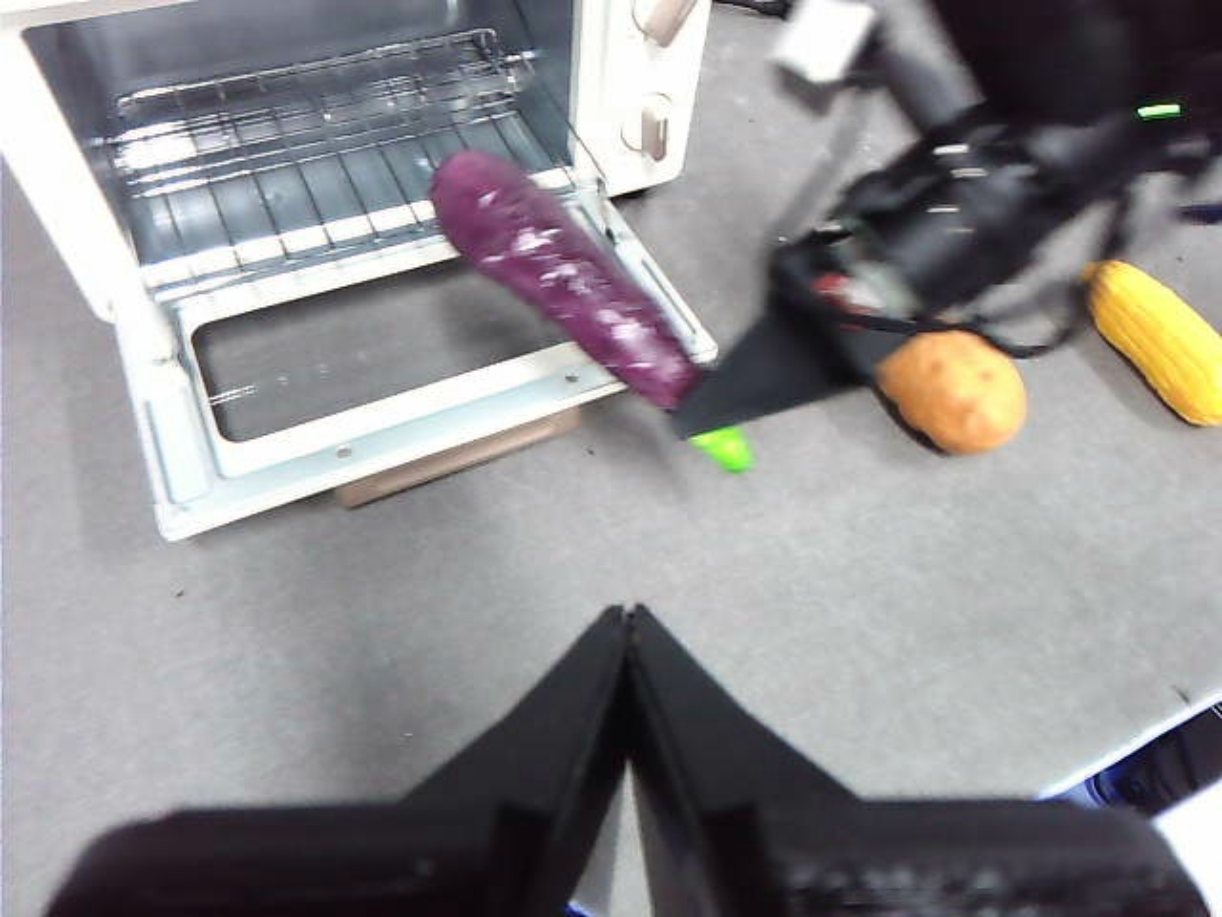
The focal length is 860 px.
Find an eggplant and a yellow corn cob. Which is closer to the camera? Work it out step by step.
Eggplant: pixel (506, 224), depth ≈ 38.7 cm
Yellow corn cob: pixel (1142, 319), depth ≈ 54.3 cm
Depths: 38.7 < 54.3
Answer: eggplant
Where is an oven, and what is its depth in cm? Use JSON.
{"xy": [222, 161], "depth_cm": 54.4}
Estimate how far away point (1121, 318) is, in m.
0.555
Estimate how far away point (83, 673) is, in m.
0.402
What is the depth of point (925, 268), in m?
0.311
